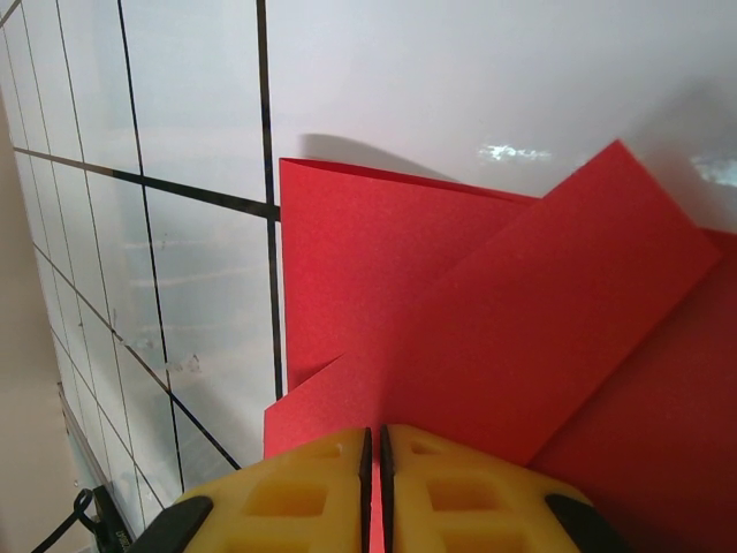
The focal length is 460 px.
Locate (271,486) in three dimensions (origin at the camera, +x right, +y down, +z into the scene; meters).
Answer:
(-0.015, 0.031, 0.068)

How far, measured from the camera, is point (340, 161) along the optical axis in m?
0.093

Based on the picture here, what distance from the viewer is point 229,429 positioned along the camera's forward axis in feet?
0.553

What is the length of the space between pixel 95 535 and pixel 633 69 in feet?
1.837

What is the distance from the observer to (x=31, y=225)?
0.480 metres

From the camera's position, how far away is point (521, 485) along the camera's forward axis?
0.065m

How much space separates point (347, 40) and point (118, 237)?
19.5 centimetres

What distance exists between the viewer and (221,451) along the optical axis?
0.590 feet

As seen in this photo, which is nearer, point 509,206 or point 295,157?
point 509,206

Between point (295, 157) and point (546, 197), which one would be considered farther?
point (295, 157)

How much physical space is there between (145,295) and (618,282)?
21.0cm

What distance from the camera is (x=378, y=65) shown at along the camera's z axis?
0.080 metres

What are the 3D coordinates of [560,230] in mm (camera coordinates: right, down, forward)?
(26, -7, 62)

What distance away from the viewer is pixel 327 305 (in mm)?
104

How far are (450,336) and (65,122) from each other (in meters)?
0.295

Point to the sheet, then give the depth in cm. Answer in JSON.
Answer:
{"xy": [484, 323], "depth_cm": 7.3}

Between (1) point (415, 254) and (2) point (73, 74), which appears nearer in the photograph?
(1) point (415, 254)

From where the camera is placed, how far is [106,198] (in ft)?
0.769
